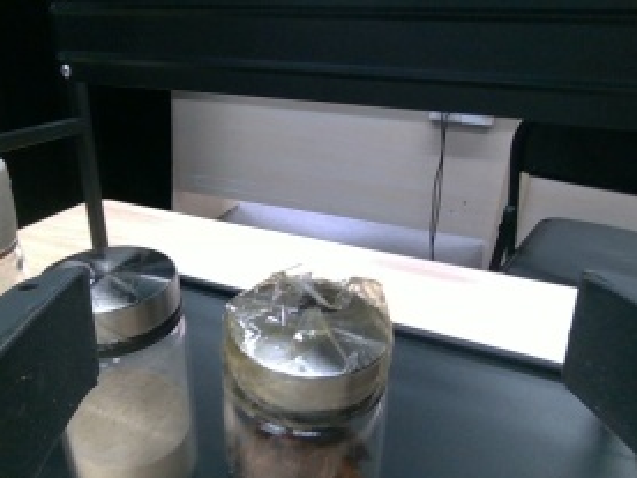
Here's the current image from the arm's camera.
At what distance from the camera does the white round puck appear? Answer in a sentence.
I can't tell, because I don't see any white round puck.
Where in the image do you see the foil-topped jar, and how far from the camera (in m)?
<308, 405>, 0.17 m
